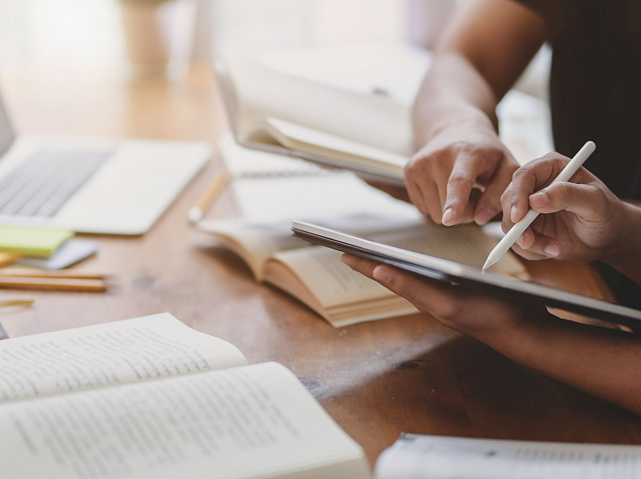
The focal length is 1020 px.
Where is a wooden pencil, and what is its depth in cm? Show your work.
Pixel: (208, 196)
Endpoints: (190, 220), (226, 171)
Apparent size = sqrt((226 - 190)^2 + (220 - 171)^2) = 61 px
Real size: about 7.9 cm
Depth = focal length * real size / apparent size = 1020 * 7.9 / 61 = 132.1 cm
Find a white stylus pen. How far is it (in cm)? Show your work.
Pixel: (532, 213)
Endpoints: (482, 269), (593, 142)
Apparent size = sqrt((593 - 482)^2 + (269 - 142)^2) = 169 px
Real size: about 15.4 cm
Depth = focal length * real size / apparent size = 1020 * 15.4 / 169 = 92.9 cm
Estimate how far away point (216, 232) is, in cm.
117.1
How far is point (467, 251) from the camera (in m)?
1.115
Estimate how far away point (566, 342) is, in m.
0.900
